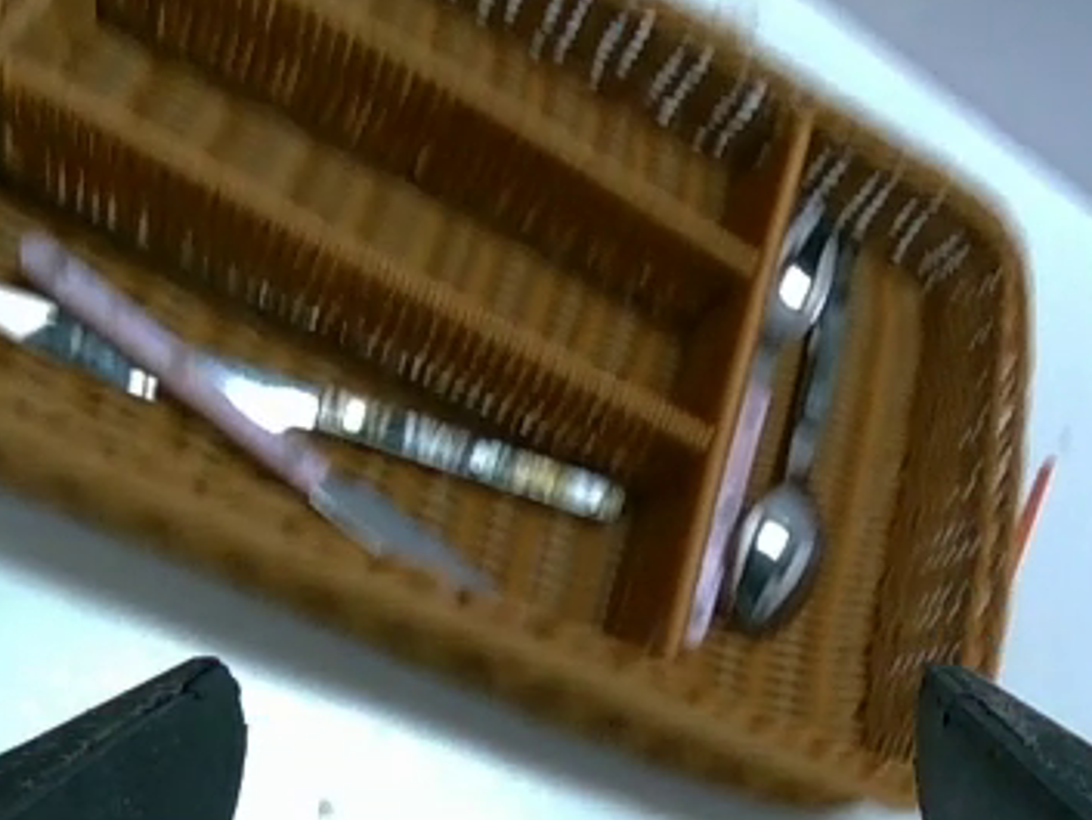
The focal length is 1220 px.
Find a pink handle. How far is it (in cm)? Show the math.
Pixel: (60, 276)
Opposite edges: (23, 244), (322, 484)
Span in the image = sqrt((322 - 23)^2 + (484 - 244)^2) = 383 px
Real span ≈ 11.9 cm
Distance = focal length * real span / span in the image = 1220 * 11.9 / 383 = 37.9 cm
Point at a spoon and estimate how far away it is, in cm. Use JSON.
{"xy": [774, 555], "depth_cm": 47.2}
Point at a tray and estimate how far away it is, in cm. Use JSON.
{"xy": [397, 140], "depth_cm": 45.4}
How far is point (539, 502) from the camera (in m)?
0.447
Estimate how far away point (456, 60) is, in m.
0.502
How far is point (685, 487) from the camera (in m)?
0.429
